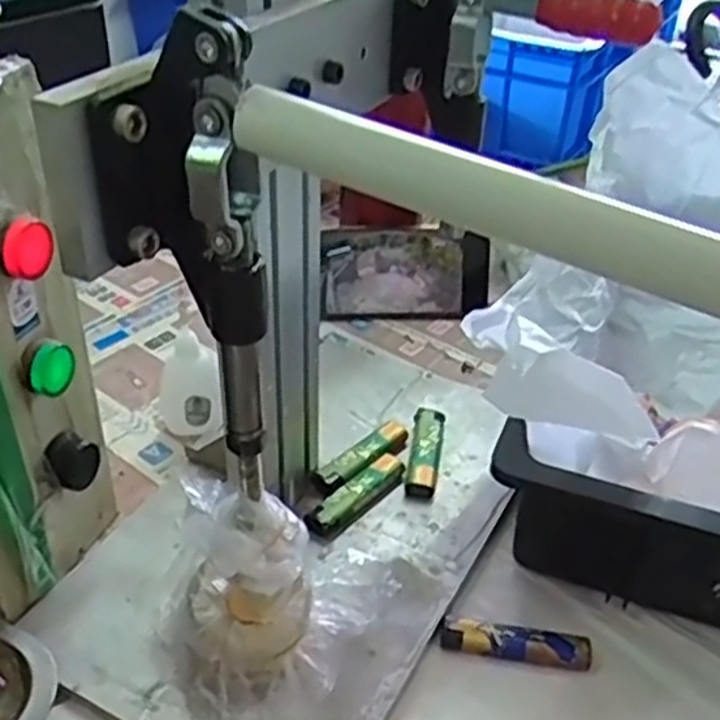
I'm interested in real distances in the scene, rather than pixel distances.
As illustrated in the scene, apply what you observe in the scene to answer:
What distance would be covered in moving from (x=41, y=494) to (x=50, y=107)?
25.2 cm

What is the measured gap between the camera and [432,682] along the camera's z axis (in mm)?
444

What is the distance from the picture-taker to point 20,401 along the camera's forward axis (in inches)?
16.43

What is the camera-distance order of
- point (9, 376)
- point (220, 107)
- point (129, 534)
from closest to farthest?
point (220, 107) → point (9, 376) → point (129, 534)

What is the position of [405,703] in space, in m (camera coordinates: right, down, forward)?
(0.024, 0.179, 0.433)

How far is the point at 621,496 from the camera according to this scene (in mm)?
439

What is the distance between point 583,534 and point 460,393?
189 millimetres

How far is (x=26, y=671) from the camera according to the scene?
0.411 meters

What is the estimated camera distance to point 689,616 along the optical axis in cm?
48.3

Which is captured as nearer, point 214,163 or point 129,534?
point 214,163

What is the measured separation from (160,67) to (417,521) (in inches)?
13.23

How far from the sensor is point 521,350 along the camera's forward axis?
1.353 feet

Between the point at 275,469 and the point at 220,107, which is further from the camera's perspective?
the point at 275,469

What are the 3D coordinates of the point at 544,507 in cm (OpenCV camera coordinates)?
(10.1, 8.1, 46.3)

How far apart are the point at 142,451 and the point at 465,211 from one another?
15.84 inches

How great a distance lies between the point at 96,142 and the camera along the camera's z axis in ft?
0.898

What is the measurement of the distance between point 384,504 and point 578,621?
5.36 inches

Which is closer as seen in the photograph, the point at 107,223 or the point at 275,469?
the point at 107,223

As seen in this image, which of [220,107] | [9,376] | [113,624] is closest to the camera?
[220,107]

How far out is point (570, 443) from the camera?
459 mm

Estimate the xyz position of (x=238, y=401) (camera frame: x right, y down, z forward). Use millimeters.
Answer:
(-49, 17, 337)

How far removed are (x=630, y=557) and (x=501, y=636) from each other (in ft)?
0.272

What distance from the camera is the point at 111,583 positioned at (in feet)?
1.581
